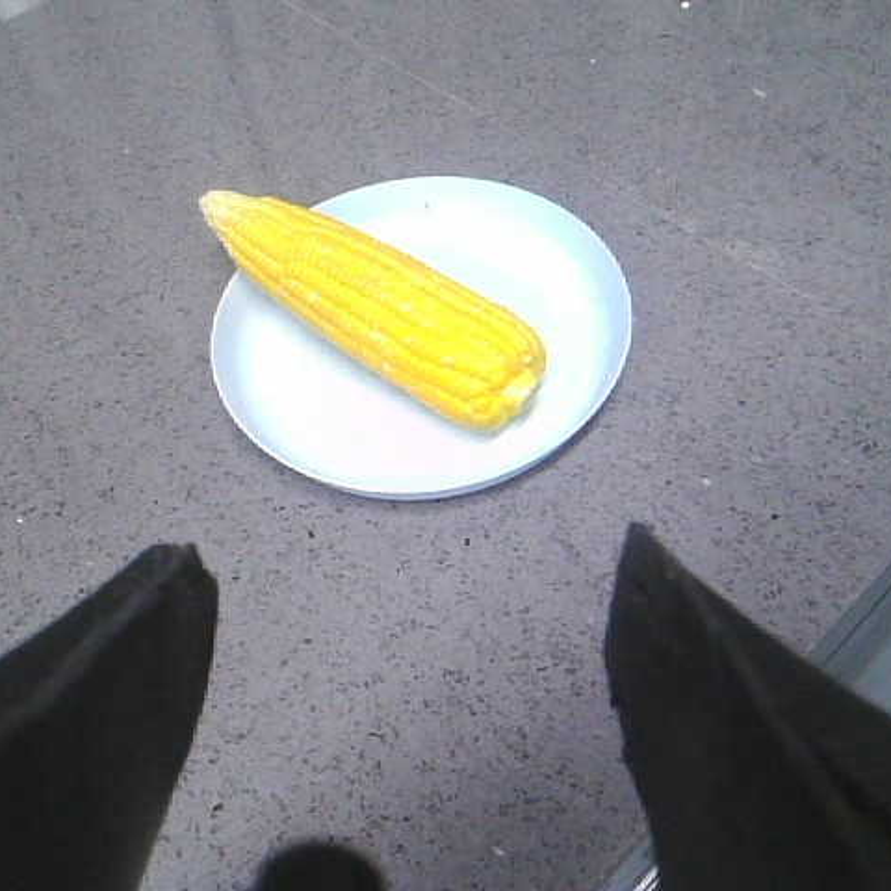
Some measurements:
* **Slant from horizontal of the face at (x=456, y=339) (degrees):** 7
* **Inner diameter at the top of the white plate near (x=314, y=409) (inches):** 6.9
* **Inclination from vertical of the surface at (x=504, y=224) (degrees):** 54
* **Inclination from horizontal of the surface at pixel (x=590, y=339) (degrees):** 21
